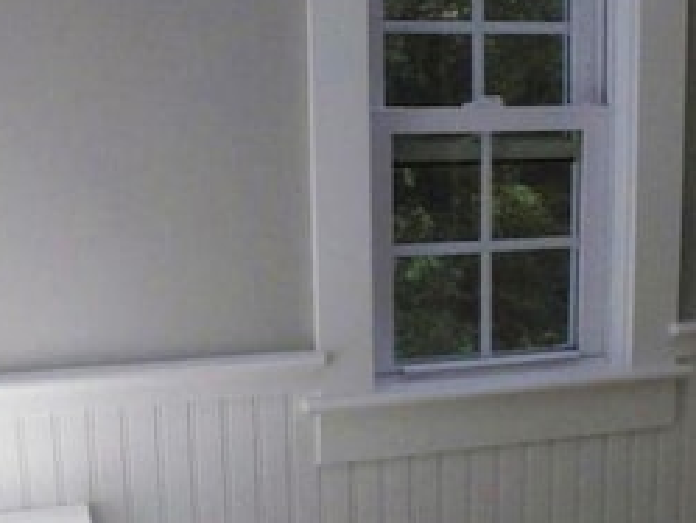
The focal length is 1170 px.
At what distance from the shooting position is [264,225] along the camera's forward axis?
1.93m

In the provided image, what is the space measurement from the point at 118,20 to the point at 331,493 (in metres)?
0.85

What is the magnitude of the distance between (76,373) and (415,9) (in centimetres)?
85

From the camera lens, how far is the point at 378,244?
2.08 m

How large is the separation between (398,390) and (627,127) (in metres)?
0.63

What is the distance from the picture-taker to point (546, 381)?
2.07 meters

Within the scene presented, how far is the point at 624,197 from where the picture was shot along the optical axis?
2.10m

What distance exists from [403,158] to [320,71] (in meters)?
0.26

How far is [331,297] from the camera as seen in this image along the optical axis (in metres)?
1.95

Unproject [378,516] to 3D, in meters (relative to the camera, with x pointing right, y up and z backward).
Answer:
(0.05, -0.45, -2.04)

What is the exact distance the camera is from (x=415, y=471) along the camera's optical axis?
80.4 inches

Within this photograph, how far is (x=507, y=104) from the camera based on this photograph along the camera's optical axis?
2124 millimetres

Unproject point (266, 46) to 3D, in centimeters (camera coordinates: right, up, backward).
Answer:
(-13, 34, -190)

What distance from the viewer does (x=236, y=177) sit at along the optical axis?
1.91 m

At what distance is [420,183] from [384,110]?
148 millimetres

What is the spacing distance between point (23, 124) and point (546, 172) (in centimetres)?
93

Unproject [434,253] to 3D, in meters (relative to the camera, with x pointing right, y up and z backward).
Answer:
(0.16, 0.01, -2.12)

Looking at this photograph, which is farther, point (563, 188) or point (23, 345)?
point (563, 188)

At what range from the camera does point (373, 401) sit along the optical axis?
1.98 meters
